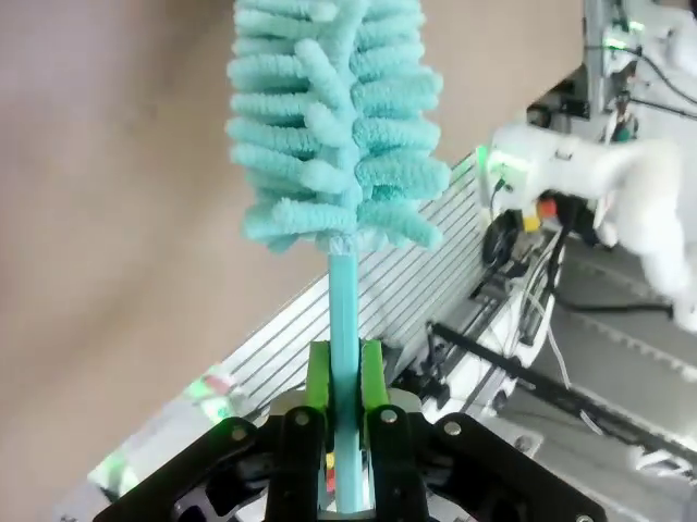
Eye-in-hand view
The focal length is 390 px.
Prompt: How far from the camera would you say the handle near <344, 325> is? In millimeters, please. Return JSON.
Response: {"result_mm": 122}

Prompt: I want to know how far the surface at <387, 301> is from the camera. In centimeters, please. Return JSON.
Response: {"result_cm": 66.4}

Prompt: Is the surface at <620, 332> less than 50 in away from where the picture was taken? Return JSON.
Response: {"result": false}

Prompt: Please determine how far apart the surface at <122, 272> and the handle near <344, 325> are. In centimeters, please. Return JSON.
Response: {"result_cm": 16.9}

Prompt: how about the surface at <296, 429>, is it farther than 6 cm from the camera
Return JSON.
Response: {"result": true}

